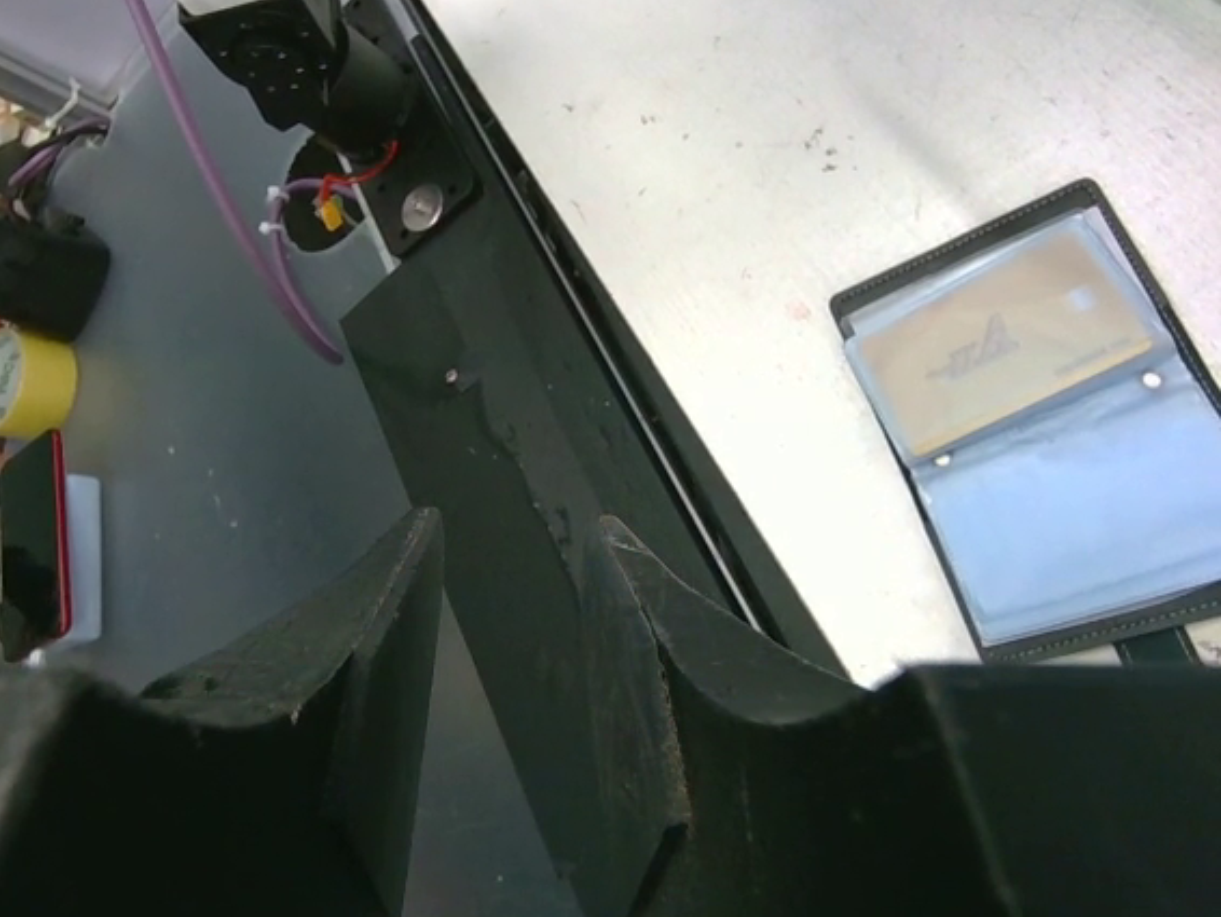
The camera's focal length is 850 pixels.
[request] How far back from the lens is the thin credit card? [mm]
[reply] 308
[request] What would you say the width of the thin credit card is? [mm]
[reply] 56
